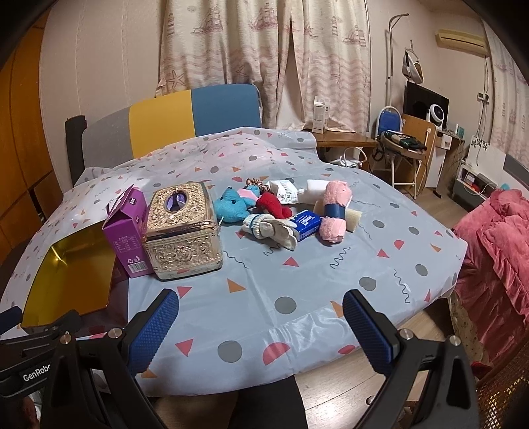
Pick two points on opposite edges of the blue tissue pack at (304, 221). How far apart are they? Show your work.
Real size ~ 5.3 cm
Opposite edges: (299, 212), (311, 234)
Apparent size = sqrt((311 - 299)**2 + (234 - 212)**2) = 25 px
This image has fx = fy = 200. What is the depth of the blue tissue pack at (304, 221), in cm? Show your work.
Depth = focal length * real size / apparent size = 200 * 5.3 / 25 = 42.4 cm
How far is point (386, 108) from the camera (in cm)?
136.4
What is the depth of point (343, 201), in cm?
37.5
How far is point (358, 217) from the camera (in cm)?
38.7
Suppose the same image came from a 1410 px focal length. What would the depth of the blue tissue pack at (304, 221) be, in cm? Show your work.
Depth = focal length * real size / apparent size = 1410 * 5.3 / 25 = 298.9 cm
